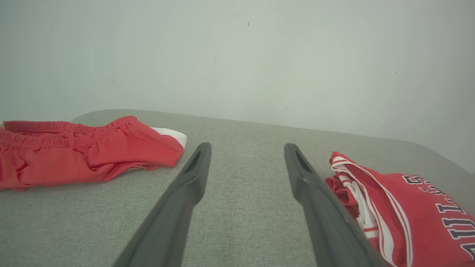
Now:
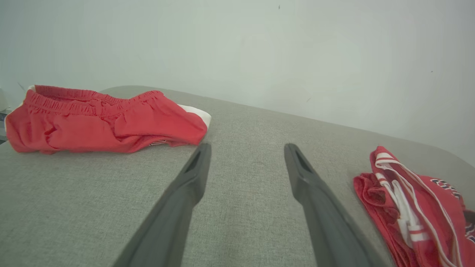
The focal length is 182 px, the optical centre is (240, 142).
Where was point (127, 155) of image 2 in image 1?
[103, 184]
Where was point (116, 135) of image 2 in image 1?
[90, 165]
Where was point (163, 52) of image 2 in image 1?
[138, 74]
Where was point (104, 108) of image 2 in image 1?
[76, 138]
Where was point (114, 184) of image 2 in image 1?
[90, 216]
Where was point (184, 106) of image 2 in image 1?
[158, 129]
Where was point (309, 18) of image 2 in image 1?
[277, 33]
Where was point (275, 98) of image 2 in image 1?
[253, 109]
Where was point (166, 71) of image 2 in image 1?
[143, 92]
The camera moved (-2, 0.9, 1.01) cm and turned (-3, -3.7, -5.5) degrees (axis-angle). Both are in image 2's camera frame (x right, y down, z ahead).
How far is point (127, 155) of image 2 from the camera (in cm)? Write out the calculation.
Match in image 1: (103, 184)
Lens distortion: small
With the camera's turn undone = (103, 184) rotated by (3, 3.7, 5.5) degrees = (119, 160)
Parallax in x = 119 - 127 = -8 px, too small to triangulate
Estimated depth ≈ 23.6 cm
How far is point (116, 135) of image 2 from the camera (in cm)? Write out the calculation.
Match in image 1: (90, 165)
Lens distortion: too large to triangulate
Estimated depth ≈ 24.0 cm
